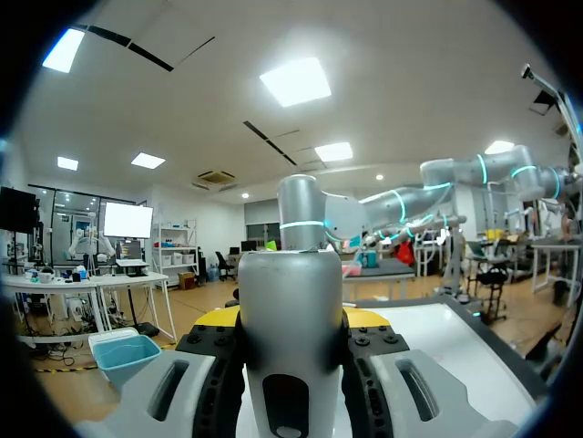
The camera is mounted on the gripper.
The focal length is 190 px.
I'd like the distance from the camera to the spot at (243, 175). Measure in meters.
4.093
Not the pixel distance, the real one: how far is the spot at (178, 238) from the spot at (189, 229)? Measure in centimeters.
41.5
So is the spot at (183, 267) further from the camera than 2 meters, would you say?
Yes
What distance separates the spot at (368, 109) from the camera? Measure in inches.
79.2
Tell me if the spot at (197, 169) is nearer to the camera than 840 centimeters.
Yes
